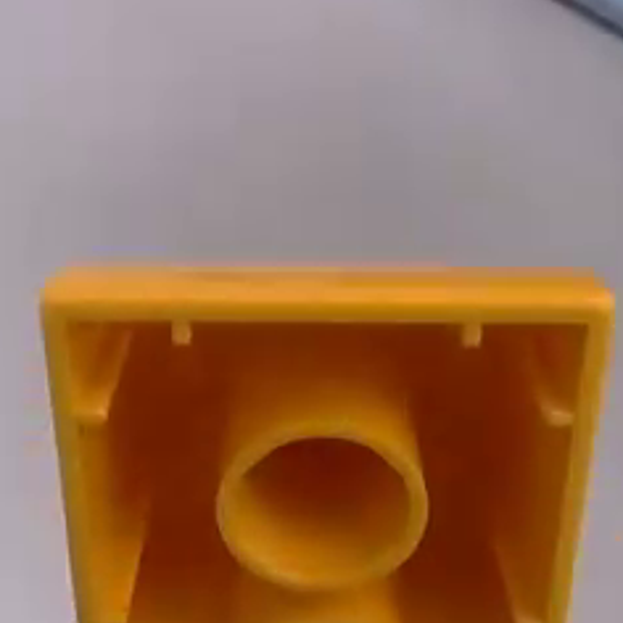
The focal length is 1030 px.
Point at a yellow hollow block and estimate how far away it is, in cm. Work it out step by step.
Position in the image: (326, 465)
Opposite edges: (77, 595), (568, 595)
Size in the image = 568 - 77 = 491 px
Physical size: about 3.1 cm
Depth = focal length * physical size / size in the image = 1030 * 3.1 / 491 = 6.5 cm
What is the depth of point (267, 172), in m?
0.367
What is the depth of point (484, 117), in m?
0.429
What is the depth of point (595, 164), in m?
0.440
